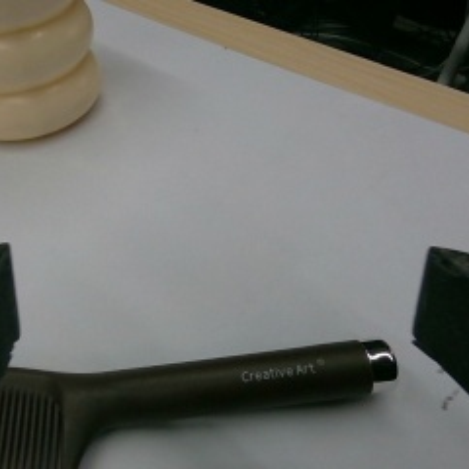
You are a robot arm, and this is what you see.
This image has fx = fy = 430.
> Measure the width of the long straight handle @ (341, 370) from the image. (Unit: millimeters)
Best guess: 16 millimeters.
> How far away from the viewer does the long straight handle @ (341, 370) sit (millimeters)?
Depth: 142 millimeters.
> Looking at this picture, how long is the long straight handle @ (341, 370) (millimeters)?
I'd put the long straight handle @ (341, 370) at 100 millimeters.
